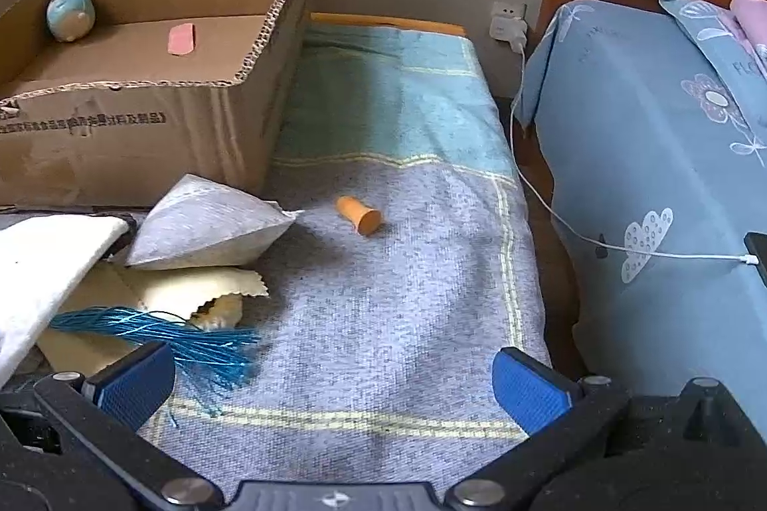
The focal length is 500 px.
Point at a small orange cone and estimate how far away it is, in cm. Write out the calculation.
Location: (360, 214)
Edges: (341, 195), (377, 230)
Span in the image = √((377 - 341)² + (230 - 195)²) = 50 px
Actual span ≈ 2.5 cm
Distance = focal length · actual span / span in the image = 500 · 2.5 / 50 = 25.0 cm
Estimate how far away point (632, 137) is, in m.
0.61
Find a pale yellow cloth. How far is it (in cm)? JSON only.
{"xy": [193, 286], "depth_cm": 20.2}
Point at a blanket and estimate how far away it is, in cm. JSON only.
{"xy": [391, 282], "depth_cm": 22.7}
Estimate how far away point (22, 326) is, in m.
0.15
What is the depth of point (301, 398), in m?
0.19
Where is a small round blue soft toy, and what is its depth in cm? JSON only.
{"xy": [71, 14], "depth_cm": 36.0}
